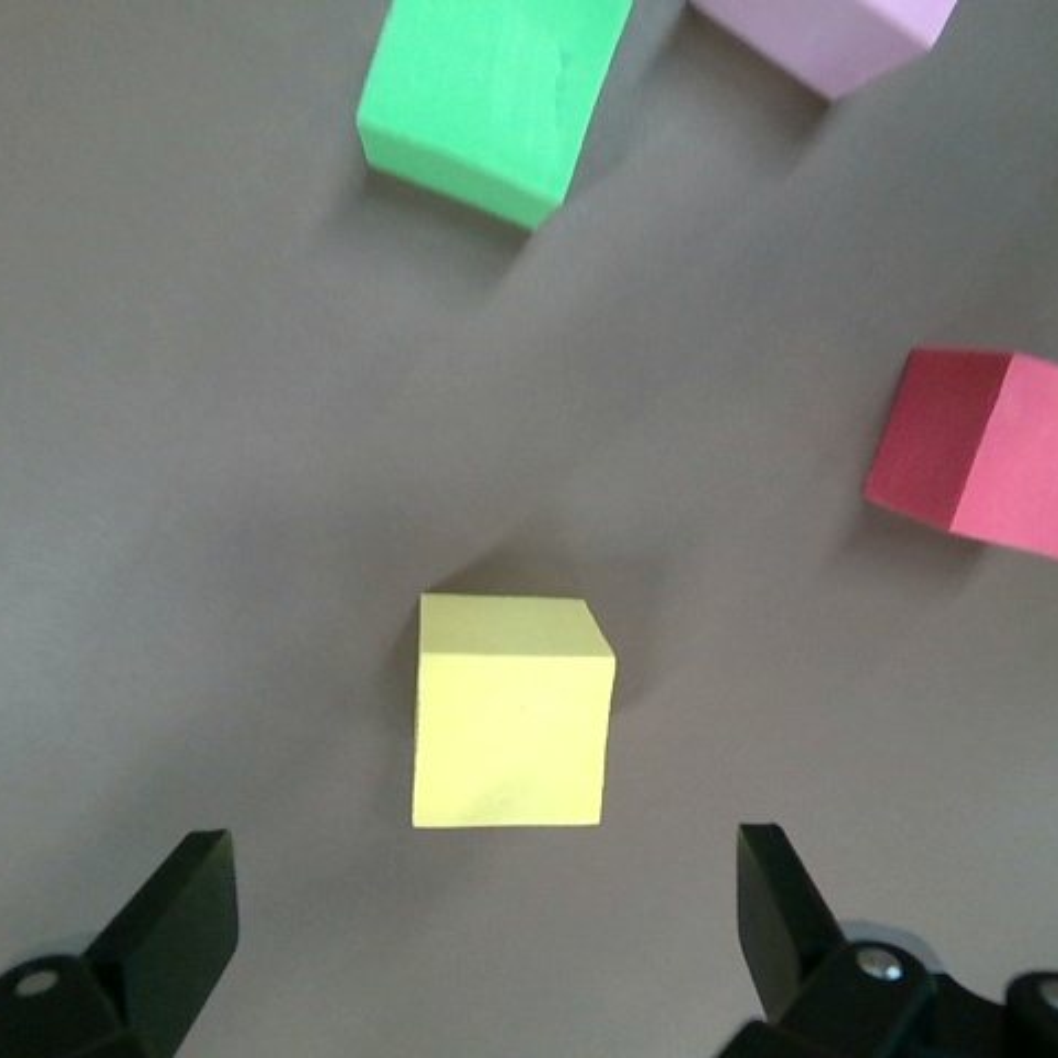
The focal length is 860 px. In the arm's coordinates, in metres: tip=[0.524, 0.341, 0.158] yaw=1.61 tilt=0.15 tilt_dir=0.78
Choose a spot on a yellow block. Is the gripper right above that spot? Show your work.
Yellow block: at (512, 710)
Going straight down, the gripper lands at: (470, 646)
Gap right in the picture ~ 0.012 m
Gap up in the picture ~ -0.019 m
Picture right, in the arm's axes = (cos(yaw), sin(yaw)) = (cos(1.61), sin(1.61)) = (-0.039, 0.999)
Picture up, in the arm's axes = (-sin(yaw), cos(yaw)) = (-0.999, -0.039)
Move = gap right * picture right + gap up * picture up = 0.012 * (-0.039, 0.999) + (-0.019) * (-0.999, -0.039) = (0.019, 0.013) m
Goal = tip + move = (0.524, 0.341) + (0.019, 0.013) = (0.543, 0.354) m
Length of the move = sqrt(0.019**2 + 0.013**2) = 0.023 m
Lined up (within 0.02 m)? 0.023 >= 0.02, so no
